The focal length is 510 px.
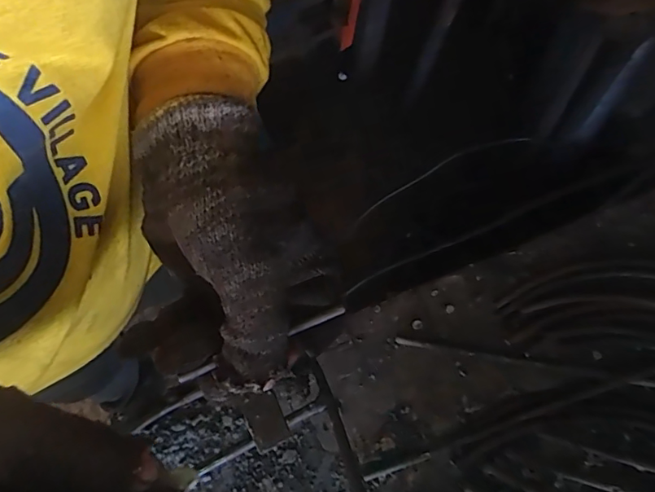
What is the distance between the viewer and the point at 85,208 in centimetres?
24.5

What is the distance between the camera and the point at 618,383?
0.33 metres

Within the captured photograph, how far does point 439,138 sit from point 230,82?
94.2 cm

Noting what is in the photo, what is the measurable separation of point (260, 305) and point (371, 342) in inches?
4.76

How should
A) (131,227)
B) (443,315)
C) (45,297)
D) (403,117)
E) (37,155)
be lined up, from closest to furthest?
(37,155)
(45,297)
(131,227)
(443,315)
(403,117)

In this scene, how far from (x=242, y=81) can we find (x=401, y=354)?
187 millimetres

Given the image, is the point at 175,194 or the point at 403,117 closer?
the point at 175,194

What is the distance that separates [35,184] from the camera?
0.727 ft

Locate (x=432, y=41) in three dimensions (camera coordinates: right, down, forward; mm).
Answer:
(211, -413, 1041)

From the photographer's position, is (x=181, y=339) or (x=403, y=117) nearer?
(x=181, y=339)

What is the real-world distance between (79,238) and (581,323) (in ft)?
0.98

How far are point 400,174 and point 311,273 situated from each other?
1.05 m

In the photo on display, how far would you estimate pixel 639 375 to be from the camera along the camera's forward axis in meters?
0.33

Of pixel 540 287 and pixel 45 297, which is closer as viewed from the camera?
pixel 45 297

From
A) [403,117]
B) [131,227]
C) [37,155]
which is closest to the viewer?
[37,155]

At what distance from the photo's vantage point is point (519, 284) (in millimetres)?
336

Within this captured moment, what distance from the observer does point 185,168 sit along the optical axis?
0.23 meters

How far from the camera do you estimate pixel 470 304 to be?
33.0 centimetres

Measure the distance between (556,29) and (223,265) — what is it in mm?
1026

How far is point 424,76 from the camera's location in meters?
1.10

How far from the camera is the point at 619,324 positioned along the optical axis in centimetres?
33.2

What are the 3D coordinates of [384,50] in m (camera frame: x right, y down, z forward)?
(0.130, -0.451, 1.185)

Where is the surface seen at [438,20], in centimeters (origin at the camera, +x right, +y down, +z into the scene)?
(21.5, -44.0, 100.8)
